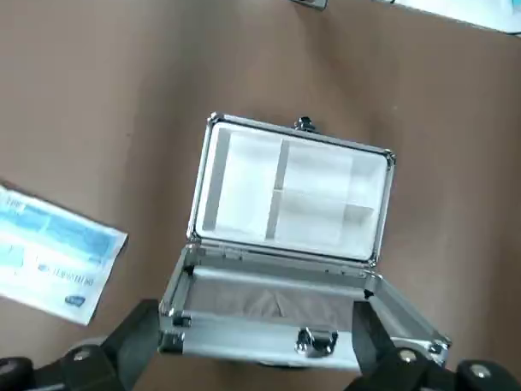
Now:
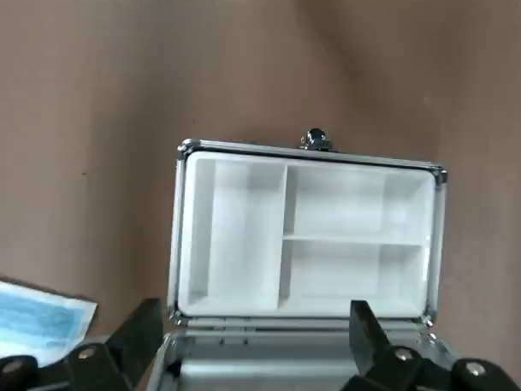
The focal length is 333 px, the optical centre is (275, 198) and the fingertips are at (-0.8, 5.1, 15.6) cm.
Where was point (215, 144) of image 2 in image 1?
[233, 118]
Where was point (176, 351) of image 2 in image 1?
[191, 259]
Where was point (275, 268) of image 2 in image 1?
[266, 212]
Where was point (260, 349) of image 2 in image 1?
[251, 265]
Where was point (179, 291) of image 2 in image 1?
[197, 218]
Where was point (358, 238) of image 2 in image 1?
[329, 198]
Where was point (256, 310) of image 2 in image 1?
[250, 239]
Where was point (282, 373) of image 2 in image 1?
[266, 282]
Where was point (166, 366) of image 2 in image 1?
[184, 267]
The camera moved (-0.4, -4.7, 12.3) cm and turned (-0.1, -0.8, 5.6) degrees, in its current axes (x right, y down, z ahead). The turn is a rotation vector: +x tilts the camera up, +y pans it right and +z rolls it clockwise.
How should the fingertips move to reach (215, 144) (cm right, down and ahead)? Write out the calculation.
Match in image 1: (233, 118)
Lens distortion: small
Without the rotation = (233, 118) rotated by (0.1, 0.8, -5.6) degrees = (230, 122)
Shift in y = 122 - 144 = -22 px
Pixels from centre = 122 - 198 = -76 px
Depth = (focal length · move down - pixels from centre · move ahead) / shift = (333 · (-4.7) - (-76) · 12.3) / (-22) = (-1565.1 - (-934.8)) / (-22) = -630.3 / (-22) = 28.6 cm
Right of the camera = (x - centre x) · depth / focal length = (215 - 275) · 28.6 / 333 = -5.2 cm
Down from the camera = (y - centre y) · depth / focal length = (144 - 198) · 28.6 / 333 = -4.6 cm
Offset = (right, down, depth) - fingertips = (-5.2, -4.6, 28.6) - (-0.8, 5.1, 15.6) = (-4.4, -9.7, 13.0) cm
Between the fingers? no
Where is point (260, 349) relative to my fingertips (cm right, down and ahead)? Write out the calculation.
Match in image 1: (251, 265)
Lens distortion: small
Without the rotation = (251, 265) rotated by (0.1, 0.8, -5.6) degrees = (262, 266)
Shift in y = 266 - 349 = -83 px
Pixels from centre = 266 - 198 = 68 px
Depth = (focal length · move down - pixels from centre · move ahead) / shift = (333 · (-4.7) - 68 · 12.3) / (-83) = (-1565.1 - 836.4) / (-83) = -2401.5 / (-83) = 28.9 cm
Right of the camera = (x - centre x) · depth / focal length = (260 - 275) · 28.9 / 333 = -1.3 cm
Down from the camera = (y - centre y) · depth / focal length = (349 - 198) · 28.9 / 333 = 13.1 cm
Offset = (right, down, depth) - fingertips = (-1.3, 13.1, 28.9) - (-0.8, 5.1, 15.6) = (-0.5, 8.0, 13.3) cm
Between the fingers? no
